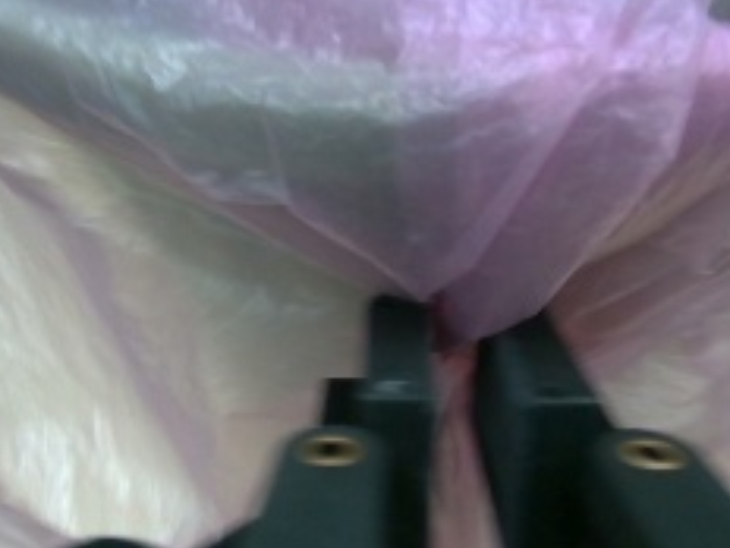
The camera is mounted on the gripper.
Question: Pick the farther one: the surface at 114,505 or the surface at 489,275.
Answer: the surface at 114,505

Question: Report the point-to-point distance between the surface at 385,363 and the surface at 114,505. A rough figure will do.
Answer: 156 millimeters

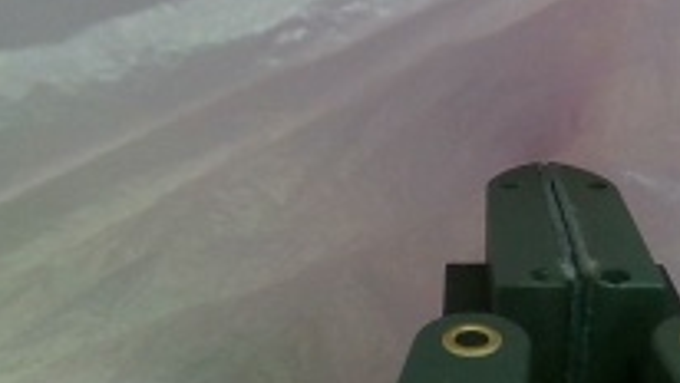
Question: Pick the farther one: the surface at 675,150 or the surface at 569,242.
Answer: the surface at 675,150

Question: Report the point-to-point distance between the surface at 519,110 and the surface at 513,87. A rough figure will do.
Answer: 6 millimeters

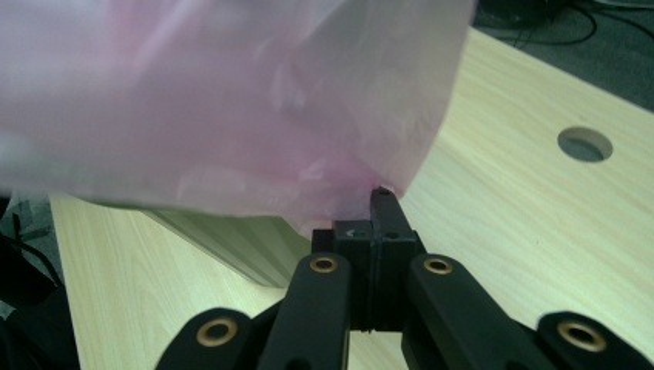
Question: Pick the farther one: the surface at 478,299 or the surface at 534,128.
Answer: the surface at 534,128

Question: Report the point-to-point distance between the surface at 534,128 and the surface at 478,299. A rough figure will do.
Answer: 378 millimeters

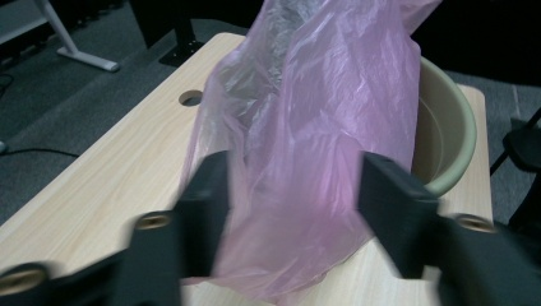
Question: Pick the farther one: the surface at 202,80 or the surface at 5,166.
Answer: the surface at 5,166

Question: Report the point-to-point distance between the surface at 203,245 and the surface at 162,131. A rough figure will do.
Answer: 446 millimeters

